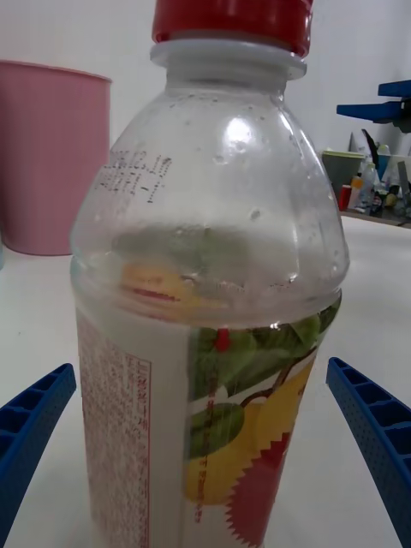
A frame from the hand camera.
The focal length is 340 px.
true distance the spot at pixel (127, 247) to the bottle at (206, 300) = 2 centimetres
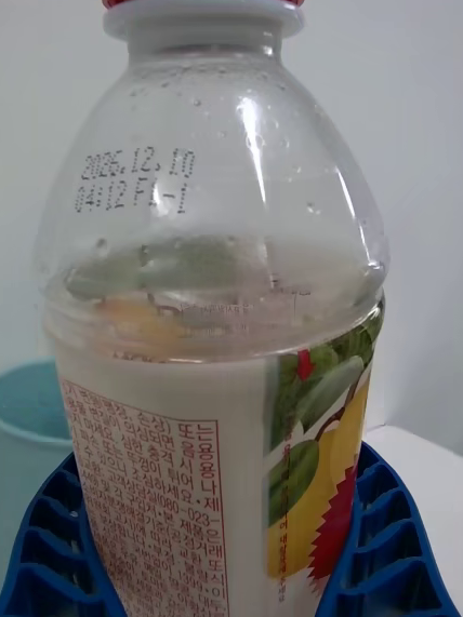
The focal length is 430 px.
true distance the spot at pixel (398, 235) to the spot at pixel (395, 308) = 15 centimetres
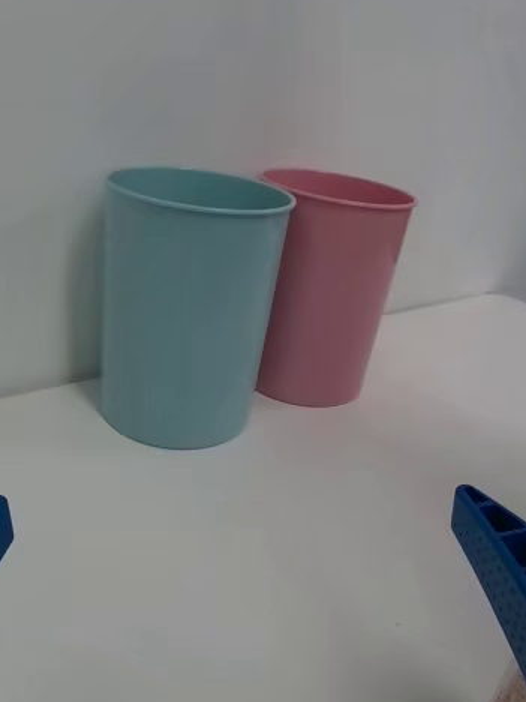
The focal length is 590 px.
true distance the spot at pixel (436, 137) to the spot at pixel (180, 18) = 42 centimetres
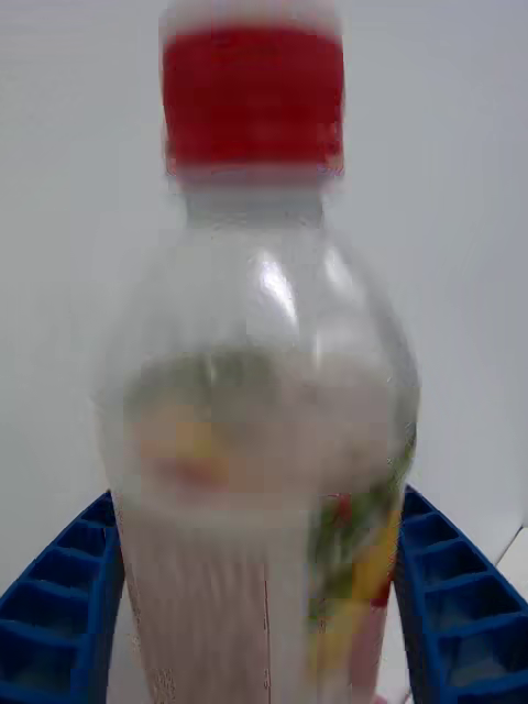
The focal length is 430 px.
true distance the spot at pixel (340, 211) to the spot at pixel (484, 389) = 30 centimetres
